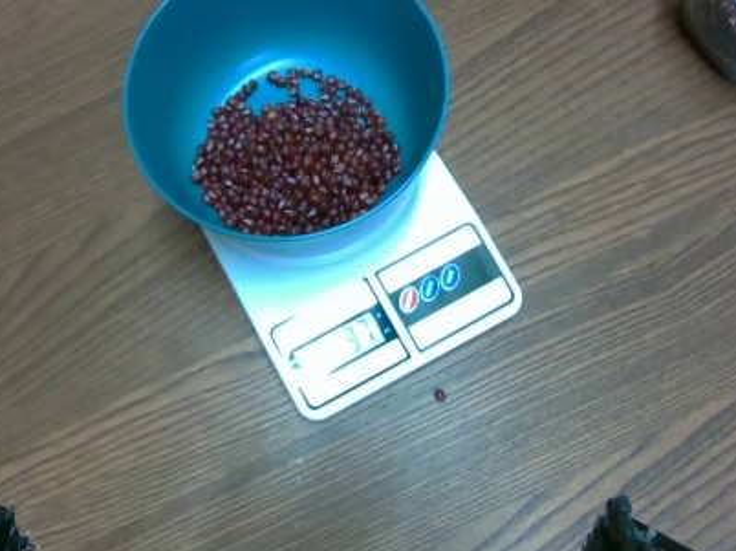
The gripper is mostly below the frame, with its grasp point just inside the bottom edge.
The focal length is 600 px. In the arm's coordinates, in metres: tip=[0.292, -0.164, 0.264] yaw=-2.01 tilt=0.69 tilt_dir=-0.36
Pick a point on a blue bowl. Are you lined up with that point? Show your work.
Blue bowl: pixel (213, 43)
Going straight down, the gripper lands at: (338, 491)
Error right in the picture ≈ -0.072 m
Error up in the picture ≈ 0.258 m
Picture right, in the arm's axes = (cos(yaw), sin(yaw)) = (cos(-2.01), sin(-2.01)) = (-0.425, -0.905)
Picture up, in the arm's axes = (-sin(yaw), cos(yaw)) = (0.905, -0.425)
Move = error right * picture right + error up * picture up = -0.072 * (-0.425, -0.905) + 0.258 * (0.905, -0.425) = (0.264, -0.044) m
Goal = tip + move = (0.292, -0.164) + (0.264, -0.044) = (0.556, -0.208) m
Distance to move = sqrt(0.264^2 + (-0.044)^2) = 0.268 m
Lined up (within 0.02 m)? 0.268 >= 0.02, so no
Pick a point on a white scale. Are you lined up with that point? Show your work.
White scale: pixel (368, 299)
Going straight down, the gripper lands at: (338, 491)
Error right in the picture ≈ 0.020 m
Error up in the picture ≈ 0.113 m
Picture right, in the arm's axes = (cos(yaw), sin(yaw)) = (cos(-2.01), sin(-2.01)) = (-0.425, -0.905)
Picture up, in the arm's axes = (-sin(yaw), cos(yaw)) = (0.905, -0.425)
Move = error right * picture right + error up * picture up = 0.020 * (-0.425, -0.905) + 0.113 * (0.905, -0.425) = (0.094, -0.066) m
Goal = tip + move = (0.292, -0.164) + (0.094, -0.066) = (0.386, -0.230) m
Distance to move = sqrt(0.094^2 + (-0.066)^2) = 0.115 m
Lined up (within 0.02 m)? 0.115 >= 0.02, so no
